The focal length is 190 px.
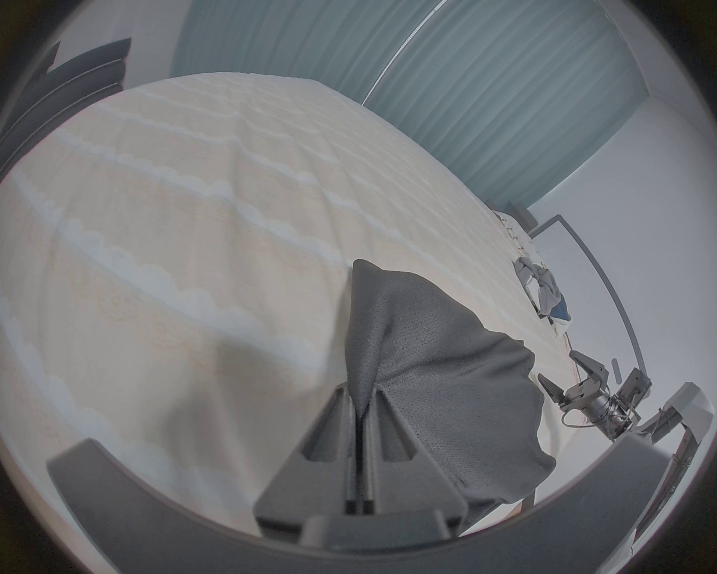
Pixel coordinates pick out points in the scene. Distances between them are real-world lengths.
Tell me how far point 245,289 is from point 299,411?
6.8 cm

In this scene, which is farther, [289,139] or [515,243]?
[515,243]

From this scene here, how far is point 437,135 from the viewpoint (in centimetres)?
110.1

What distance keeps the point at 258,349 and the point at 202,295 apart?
3.9 cm

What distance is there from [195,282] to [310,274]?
0.07 meters

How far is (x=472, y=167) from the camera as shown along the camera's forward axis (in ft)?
4.08

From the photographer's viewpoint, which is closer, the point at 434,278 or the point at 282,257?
the point at 282,257

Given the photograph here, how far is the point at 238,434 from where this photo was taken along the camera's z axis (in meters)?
0.06

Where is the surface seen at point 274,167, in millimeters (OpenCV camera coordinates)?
(-80, -116, 160)

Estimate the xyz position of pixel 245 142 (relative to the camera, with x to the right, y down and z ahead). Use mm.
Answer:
(-116, -150, 155)

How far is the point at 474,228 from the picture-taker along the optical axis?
1.566 ft

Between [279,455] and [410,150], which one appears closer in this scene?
[279,455]

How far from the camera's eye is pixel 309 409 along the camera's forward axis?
83mm

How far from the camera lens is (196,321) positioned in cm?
7.3

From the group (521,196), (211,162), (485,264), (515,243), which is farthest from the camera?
(521,196)

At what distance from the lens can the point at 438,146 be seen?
1.17 meters

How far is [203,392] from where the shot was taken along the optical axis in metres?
0.06

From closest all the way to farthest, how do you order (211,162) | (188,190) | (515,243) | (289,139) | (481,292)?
(188,190), (211,162), (289,139), (481,292), (515,243)

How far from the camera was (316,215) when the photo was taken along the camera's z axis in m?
0.16

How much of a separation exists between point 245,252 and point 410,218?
0.736 feet

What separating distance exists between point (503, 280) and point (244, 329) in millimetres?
523

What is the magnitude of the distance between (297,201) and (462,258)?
0.897 feet

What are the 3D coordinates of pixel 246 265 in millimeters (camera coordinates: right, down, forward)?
(-64, -12, 102)
